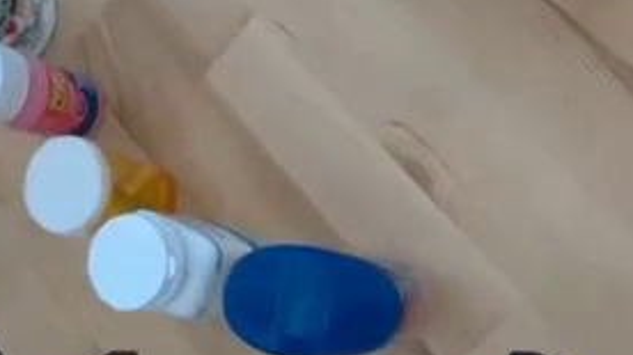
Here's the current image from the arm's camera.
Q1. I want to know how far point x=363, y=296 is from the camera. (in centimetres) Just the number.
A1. 26

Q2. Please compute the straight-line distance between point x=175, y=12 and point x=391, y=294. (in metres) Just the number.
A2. 0.21

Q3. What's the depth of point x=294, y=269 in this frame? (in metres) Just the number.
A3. 0.26

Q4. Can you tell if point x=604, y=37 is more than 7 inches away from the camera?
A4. Yes.

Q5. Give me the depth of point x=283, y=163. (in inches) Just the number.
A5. 14

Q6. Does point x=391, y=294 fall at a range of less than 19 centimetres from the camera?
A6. No.

